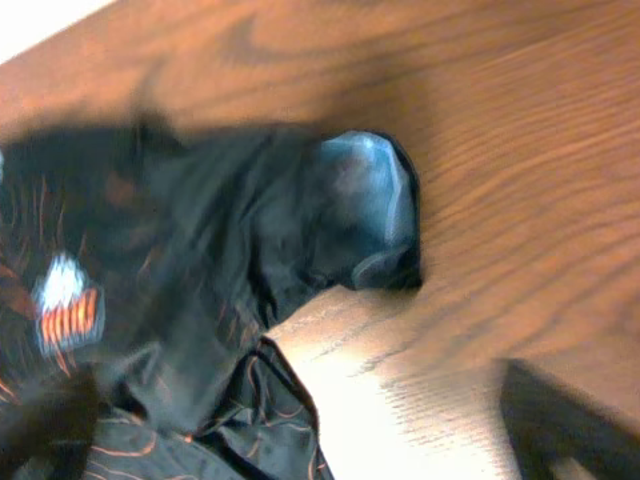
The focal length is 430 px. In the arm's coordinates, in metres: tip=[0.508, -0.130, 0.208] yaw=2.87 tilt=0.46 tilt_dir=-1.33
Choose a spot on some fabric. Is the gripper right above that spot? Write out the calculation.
Fabric: at (150, 242)
Going straight down, the gripper lands at: (368, 279)
Offset right in the image ≈ -0.169 m
Offset up in the image ≈ 0.023 m
Image right, in the arm's axes = (cos(yaw), sin(yaw)) = (cos(2.87), sin(2.87)) = (-0.963, 0.268)
Image up, in the arm's axes = (-sin(yaw), cos(yaw)) = (-0.268, -0.963)
Move = offset right × image right + offset up × image up = -0.169 × (-0.963, 0.268) + 0.023 × (-0.268, -0.963) = (0.157, -0.067) m
New position = tip + move = (0.508, -0.130) + (0.157, -0.067) = (0.665, -0.197) m
Distance to move = √(0.157² + (-0.067)²) = 0.171 m
Lined up (within 0.02 m)? 0.171 ≥ 0.02, so no
